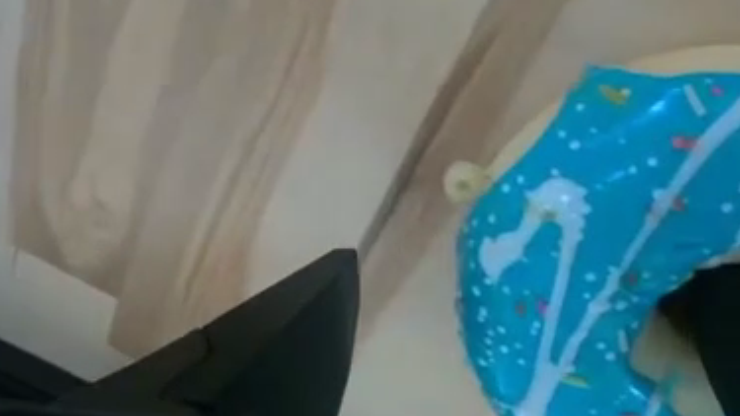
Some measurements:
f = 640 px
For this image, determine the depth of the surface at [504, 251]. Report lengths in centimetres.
About 9.1 cm
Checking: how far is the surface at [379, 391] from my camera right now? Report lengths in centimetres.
About 15.4 cm
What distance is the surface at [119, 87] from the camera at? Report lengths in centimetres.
About 13.2 cm
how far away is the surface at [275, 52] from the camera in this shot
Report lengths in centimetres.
About 12.0 cm
